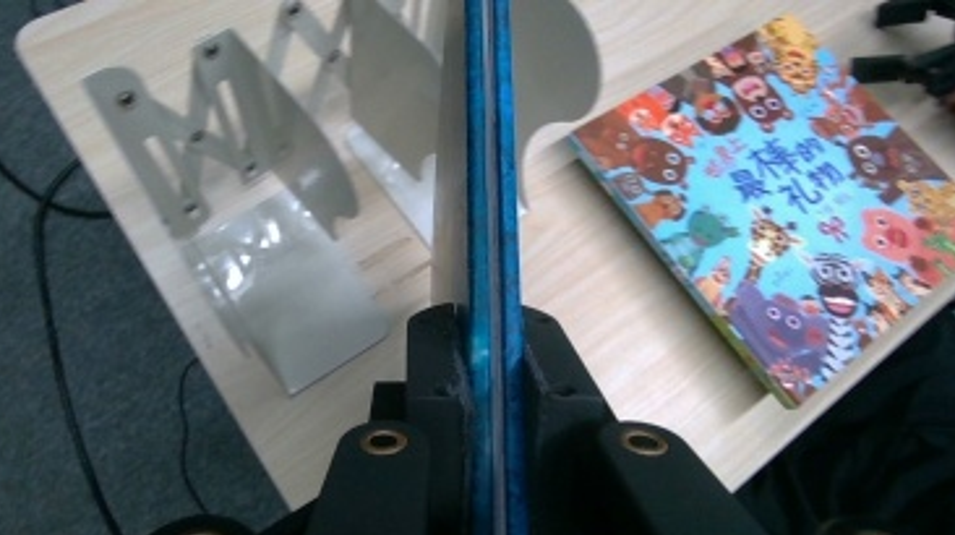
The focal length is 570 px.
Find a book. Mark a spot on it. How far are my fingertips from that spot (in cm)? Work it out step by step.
Where the fingertips would meet: at (476, 350), depth ~ 11.4 cm
Book: at (807, 220), depth ~ 44.0 cm
Ahead = object depth - fingertip depth = 44.0 - 11.4 = 32.6 cm
Right of the fingertips ~ 28.7 cm
Down from the fingertips ~ -8.0 cm
Distance = sqrt(ahead**2 + right**2 + down**2) = sqrt(32.6**2 + 28.7**2 + (-8.0)**2) = 44.2 cm
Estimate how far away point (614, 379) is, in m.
0.419
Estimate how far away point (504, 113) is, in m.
0.097
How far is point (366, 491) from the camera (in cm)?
6.4
